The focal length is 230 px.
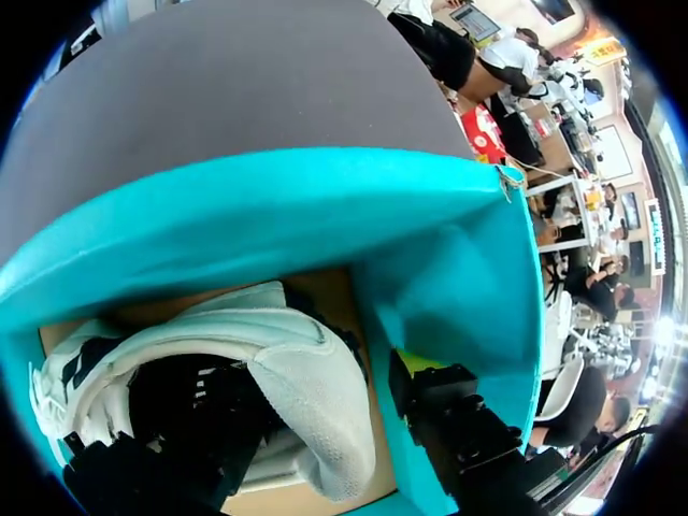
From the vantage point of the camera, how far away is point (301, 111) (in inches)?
7.05

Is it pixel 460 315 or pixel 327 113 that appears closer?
pixel 460 315

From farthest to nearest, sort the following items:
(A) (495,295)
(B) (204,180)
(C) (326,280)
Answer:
(C) (326,280), (A) (495,295), (B) (204,180)

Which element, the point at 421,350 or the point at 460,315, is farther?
the point at 421,350

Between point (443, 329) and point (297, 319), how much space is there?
6.0cm

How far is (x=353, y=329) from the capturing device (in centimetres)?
16.9

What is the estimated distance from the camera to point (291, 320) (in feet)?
0.236

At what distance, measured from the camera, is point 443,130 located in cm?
24.4

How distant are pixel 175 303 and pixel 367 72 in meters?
0.322

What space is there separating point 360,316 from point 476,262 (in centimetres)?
11.4

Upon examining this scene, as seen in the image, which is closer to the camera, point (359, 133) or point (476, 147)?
point (359, 133)

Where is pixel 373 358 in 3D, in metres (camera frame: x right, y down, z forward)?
(0.024, 0.073, 0.163)

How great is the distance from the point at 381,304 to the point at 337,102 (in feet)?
0.663

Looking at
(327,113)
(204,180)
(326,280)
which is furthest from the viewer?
(327,113)

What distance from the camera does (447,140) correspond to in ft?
0.801

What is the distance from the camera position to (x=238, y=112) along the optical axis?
0.519 ft

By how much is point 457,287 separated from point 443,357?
0.116 feet

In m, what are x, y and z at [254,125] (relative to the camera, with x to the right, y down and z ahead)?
(-0.077, -0.121, 0.163)

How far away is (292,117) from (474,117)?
1471 mm

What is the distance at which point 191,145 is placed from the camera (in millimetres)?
143

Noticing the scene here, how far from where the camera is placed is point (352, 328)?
0.169m

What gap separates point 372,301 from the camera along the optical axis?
0.475 feet

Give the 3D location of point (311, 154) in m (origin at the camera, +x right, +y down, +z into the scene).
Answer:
(-0.005, -0.017, 0.033)
